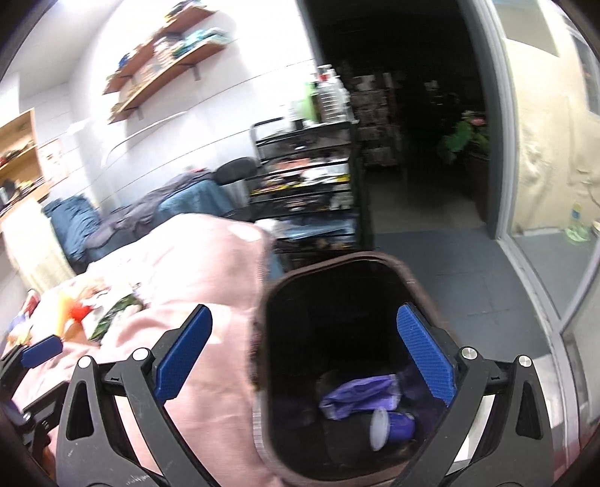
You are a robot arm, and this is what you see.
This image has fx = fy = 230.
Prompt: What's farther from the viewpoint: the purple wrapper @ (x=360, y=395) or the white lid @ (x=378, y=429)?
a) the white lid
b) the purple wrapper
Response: b

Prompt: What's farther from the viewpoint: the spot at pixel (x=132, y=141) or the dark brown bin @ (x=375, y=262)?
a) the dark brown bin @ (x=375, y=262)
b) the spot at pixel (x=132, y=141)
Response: b

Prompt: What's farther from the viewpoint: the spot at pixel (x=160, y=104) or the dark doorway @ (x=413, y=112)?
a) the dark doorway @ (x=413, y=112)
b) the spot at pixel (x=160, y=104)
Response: a

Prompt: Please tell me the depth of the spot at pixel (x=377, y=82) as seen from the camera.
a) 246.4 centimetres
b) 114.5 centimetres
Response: a

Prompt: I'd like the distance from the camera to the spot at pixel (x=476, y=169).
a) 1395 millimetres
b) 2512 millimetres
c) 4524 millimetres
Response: a

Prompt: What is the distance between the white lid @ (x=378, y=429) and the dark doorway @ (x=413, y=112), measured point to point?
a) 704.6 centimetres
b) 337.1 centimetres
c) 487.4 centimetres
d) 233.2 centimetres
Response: b

